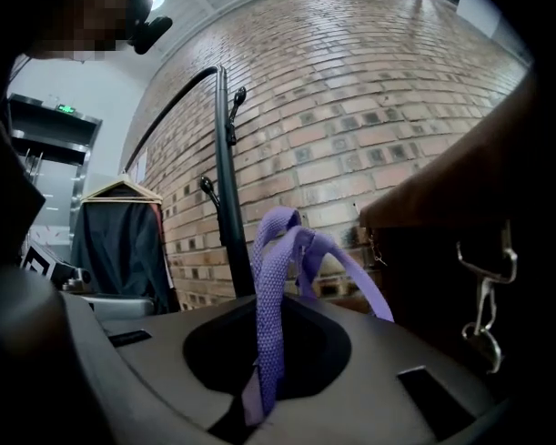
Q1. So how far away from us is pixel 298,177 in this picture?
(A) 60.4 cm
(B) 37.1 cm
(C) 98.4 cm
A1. B

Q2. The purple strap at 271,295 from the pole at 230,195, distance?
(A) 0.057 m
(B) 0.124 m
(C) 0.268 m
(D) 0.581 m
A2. B

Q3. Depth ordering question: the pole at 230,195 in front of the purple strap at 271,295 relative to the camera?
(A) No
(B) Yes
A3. A

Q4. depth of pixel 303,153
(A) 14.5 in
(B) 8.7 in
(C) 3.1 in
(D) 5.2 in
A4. A

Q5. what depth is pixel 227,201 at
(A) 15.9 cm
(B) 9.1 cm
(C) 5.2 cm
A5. A

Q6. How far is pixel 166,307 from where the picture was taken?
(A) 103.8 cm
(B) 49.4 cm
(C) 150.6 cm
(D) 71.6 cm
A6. B

